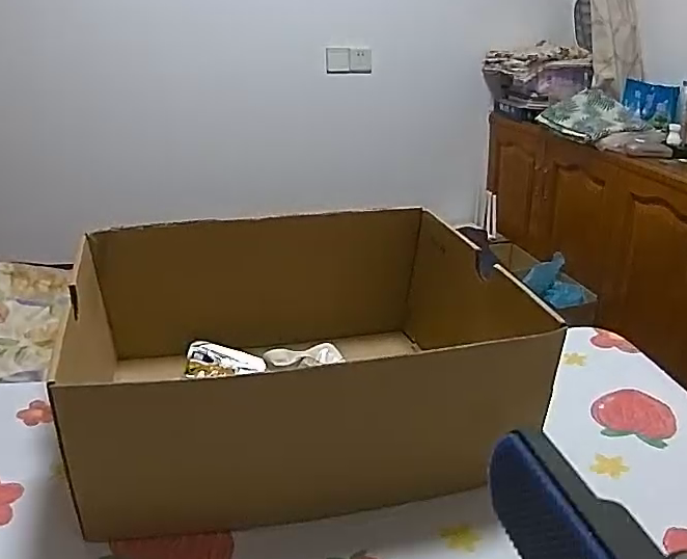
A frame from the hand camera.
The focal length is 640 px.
<question>How far away does the spot at (656,483) sit from the point where this was shot?</question>
<answer>The spot at (656,483) sits about 1.4 feet away.</answer>
<question>What's the z-distance of the spot at (440,183) from the camera?</question>
<answer>That's 8.2 feet.</answer>
<question>From where this photo was taken, how far away is the spot at (308,90)?</question>
<answer>The camera is 7.2 feet from the spot at (308,90).</answer>
<question>Answer this for the image: the spot at (371,182) closer to the camera than the spot at (592,135)? Reply YES or NO.</question>
<answer>NO.</answer>
<question>Which one's further back, the spot at (334,346) or the spot at (402,9)?</question>
<answer>The more distant is the spot at (402,9).</answer>
